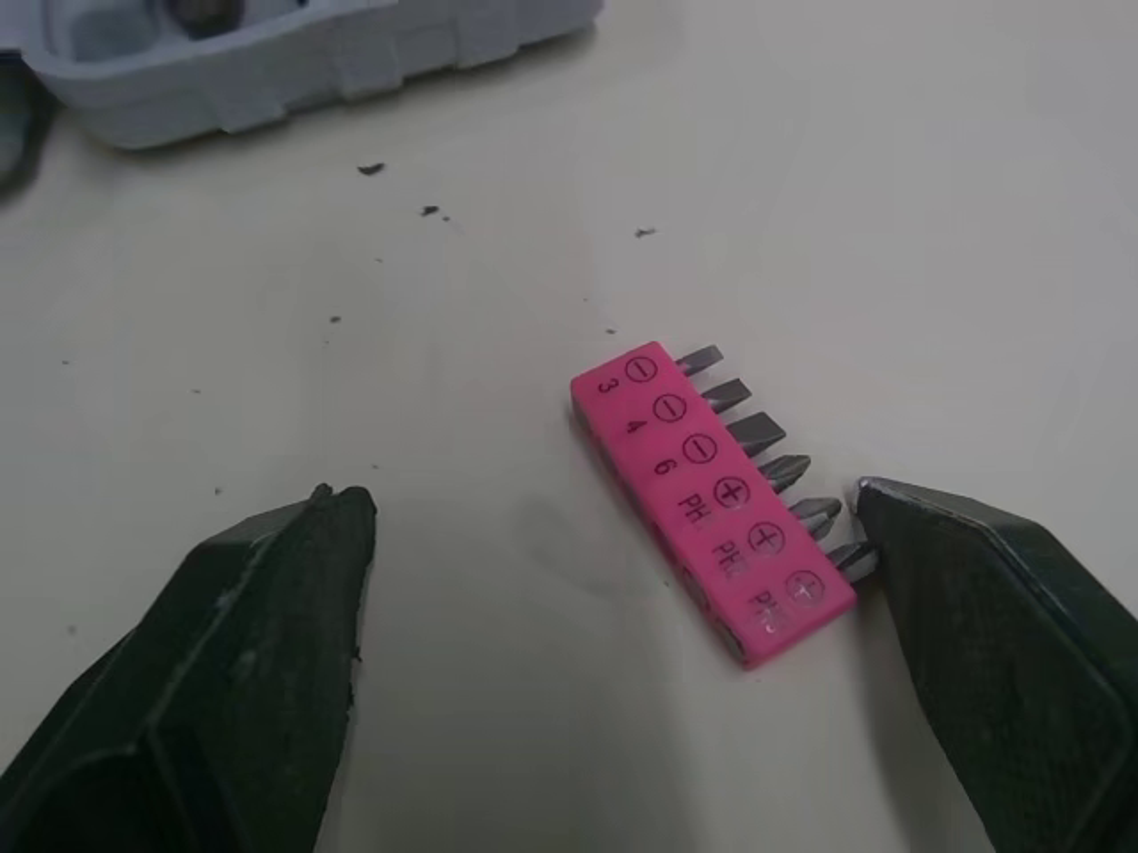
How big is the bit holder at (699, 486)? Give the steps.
Physical size ~ 4.6 cm
Edges: (612, 362), (805, 635)
Size in the image = sqrt((805 - 612)**2 + (635 - 362)**2) = 334 px
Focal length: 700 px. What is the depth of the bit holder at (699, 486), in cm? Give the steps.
Depth = focal length * physical size / size in the image = 700 * 4.6 / 334 = 9.6 cm
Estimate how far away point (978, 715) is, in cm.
7.0
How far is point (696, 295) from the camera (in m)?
0.120
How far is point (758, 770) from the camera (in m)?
0.086
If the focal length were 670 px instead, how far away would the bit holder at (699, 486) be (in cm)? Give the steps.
Depth = focal length * physical size / size in the image = 670 * 4.6 / 334 = 9.2 cm
